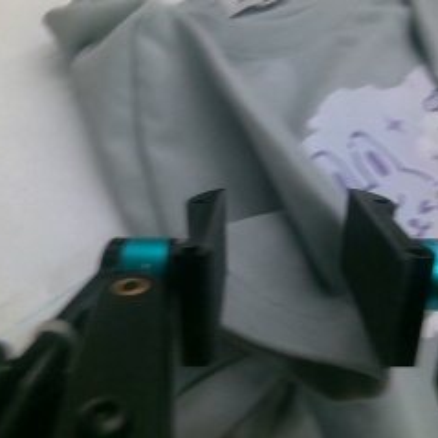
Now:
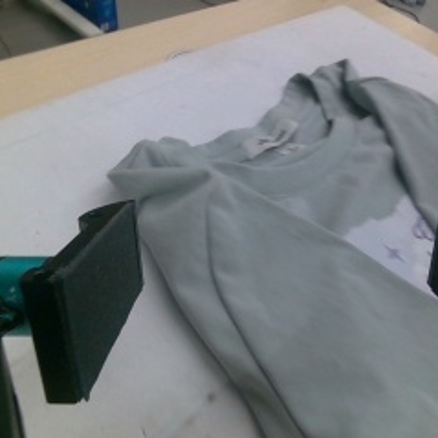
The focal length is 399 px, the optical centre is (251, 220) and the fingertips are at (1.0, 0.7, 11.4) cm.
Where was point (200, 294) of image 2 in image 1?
[120, 143]
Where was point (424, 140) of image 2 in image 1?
out of view
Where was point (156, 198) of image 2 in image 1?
[95, 42]
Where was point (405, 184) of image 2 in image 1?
[422, 51]
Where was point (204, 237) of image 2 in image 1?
[130, 74]
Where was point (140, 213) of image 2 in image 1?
[74, 60]
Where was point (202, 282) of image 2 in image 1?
[124, 130]
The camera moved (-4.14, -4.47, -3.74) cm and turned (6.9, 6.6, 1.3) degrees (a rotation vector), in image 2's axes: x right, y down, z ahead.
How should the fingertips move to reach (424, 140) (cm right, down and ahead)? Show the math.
Match in image 1: out of view, so can't triangulate
Depth by eye ≈ 30.2 cm
Right of the camera = (x - centre x) × depth / focal length = (424 - 251) × 30.2 / 399 = 13.1 cm
Down from the camera = (y - centre y) × depth / focal length = (140 - 220) × 30.2 / 399 = -6.1 cm
Offset = (right, down, depth) - fingertips = (13.1, -6.1, 30.2) - (1.0, 0.7, 11.4) = (12.1, -6.8, 18.8) cm
Is that point where the fingertips would close? no
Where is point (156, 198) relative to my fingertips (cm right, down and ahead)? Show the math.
Match in image 1: (95, 42)
Lens distortion: small
Corrected for the turn = (95, 42) rotated by (-6.9, -6.6, -1.3) degrees = (44, 93)
Shift in x = 44 - 156 = -112 px
Pixels from centre = 44 - 251 = -207 px
Depth = (focal length × move right - pixels from centre × move ahead) / shift = (399 × (-4.14) - (-207) × (-3.74)) / (-112) = (-1651.86 - 774.18) / (-112) = -2426.04 / (-112) = 21.7 cm
Right of the camera = (x - centre x) × depth / focal length = (156 - 251) × 21.7 / 399 = -5.2 cm
Down from the camera = (y - centre y) × depth / focal length = (198 - 220) × 21.7 / 399 = -1.2 cm
Offset = (right, down, depth) - fingertips = (-5.2, -1.2, 21.7) - (1.0, 0.7, 11.4) = (-6.2, -1.9, 10.3) cm
Is that point where the fingertips would close? no
